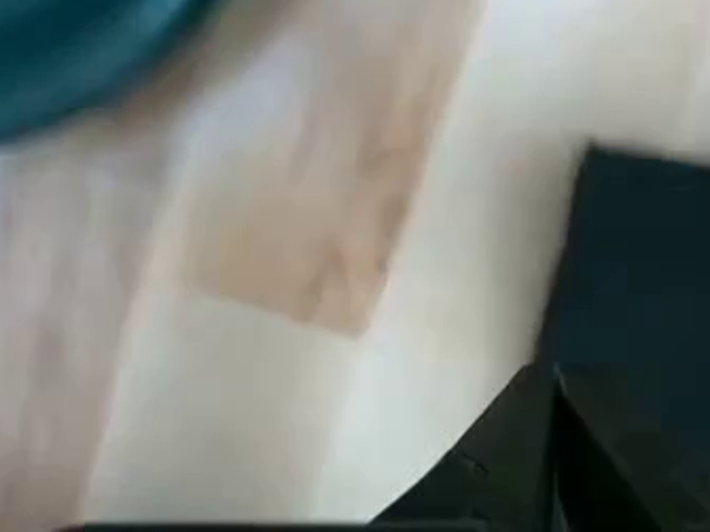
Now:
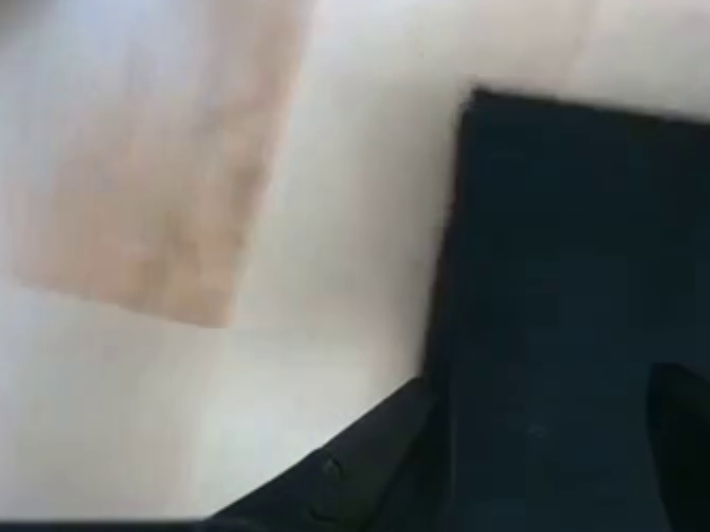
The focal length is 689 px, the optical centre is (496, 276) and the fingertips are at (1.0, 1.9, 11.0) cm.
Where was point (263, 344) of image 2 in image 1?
[395, 351]
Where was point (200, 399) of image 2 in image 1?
[340, 397]
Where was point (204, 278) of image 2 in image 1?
[351, 292]
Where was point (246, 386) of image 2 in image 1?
[379, 388]
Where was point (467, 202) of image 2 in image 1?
[579, 240]
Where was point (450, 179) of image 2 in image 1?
[565, 220]
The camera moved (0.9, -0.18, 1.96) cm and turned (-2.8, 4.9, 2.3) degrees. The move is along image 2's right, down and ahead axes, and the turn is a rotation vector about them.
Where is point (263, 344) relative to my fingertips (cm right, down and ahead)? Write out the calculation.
In image 1: (395, 351)
Lens distortion: small
With the camera's turn undone = (395, 351) rotated by (2.8, -4.9, -2.3) degrees = (337, 323)
Parallax in x = 337 - 263 = 74 px
Pixels from centre = 337 - 496 = -159 px
Depth = (focal length * move right - pixels from centre * move ahead) / parallax = (689 * 0.9 - (-159) * 1.96) / 74 = (620.1 - (-311.64)) / 74 = 931.74 / 74 = 12.6 cm
Right of the camera = (x - centre x) * depth / focal length = (263 - 496) * 12.6 / 689 = -4.3 cm
Down from the camera = (y - centre y) * depth / focal length = (344 - 276) * 12.6 / 689 = 1.2 cm
From the fingertips = (right, down, depth) - fingertips = (-4.3, 1.2, 12.6) - (1.0, 1.9, 11.0) = (-5.3, -0.7, 1.6) cm
If I closed now, would that point be between the fingertips? no
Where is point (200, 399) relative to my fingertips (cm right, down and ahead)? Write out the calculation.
In image 1: (340, 397)
Lens distortion: small
With the camera's turn undone = (340, 397) rotated by (2.8, -4.9, -2.3) degrees = (283, 372)
Parallax in x = 283 - 200 = 83 px
Pixels from centre = 283 - 496 = -213 px
Depth = (focal length * move right - pixels from centre * move ahead) / parallax = (689 * 0.9 - (-213) * 1.96) / 83 = (620.1 - (-417.48)) / 83 = 1037.58 / 83 = 12.5 cm
Right of the camera = (x - centre x) * depth / focal length = (200 - 496) * 12.5 / 689 = -5.4 cm
Down from the camera = (y - centre y) * depth / focal length = (399 - 276) * 12.5 / 689 = 2.2 cm
From the fingertips = (right, down, depth) - fingertips = (-5.4, 2.2, 12.5) - (1.0, 1.9, 11.0) = (-6.4, 0.3, 1.5) cm
If I closed now, would that point be between the fingertips? no
